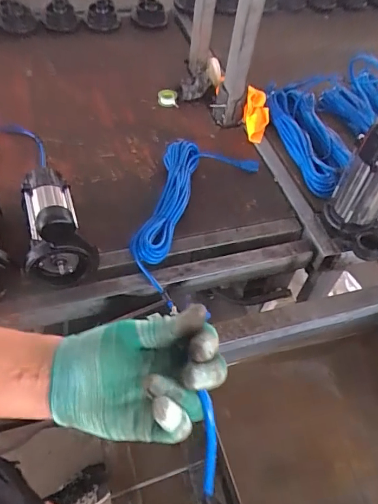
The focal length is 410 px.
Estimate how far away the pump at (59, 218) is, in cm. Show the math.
Edges: (49, 167), (55, 284)
Real size ≈ 21.5 cm
Apparent size = √((55 − 49)² + (284 − 167)²) = 117 px
Depth = focal length × real size / apparent size = 410 × 21.5 / 117 = 75.3 cm
